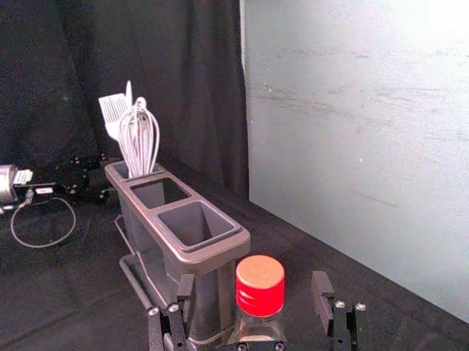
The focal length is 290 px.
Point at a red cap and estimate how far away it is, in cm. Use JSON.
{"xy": [259, 273], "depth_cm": 17.0}
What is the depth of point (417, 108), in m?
0.574
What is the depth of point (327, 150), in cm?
77.0
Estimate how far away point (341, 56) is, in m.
0.667
